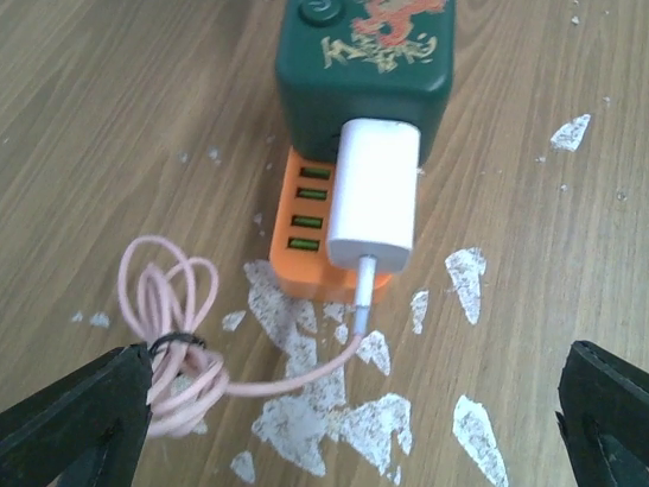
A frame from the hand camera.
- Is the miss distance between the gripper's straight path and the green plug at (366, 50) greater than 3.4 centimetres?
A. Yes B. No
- A
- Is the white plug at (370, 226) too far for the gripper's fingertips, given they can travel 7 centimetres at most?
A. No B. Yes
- A
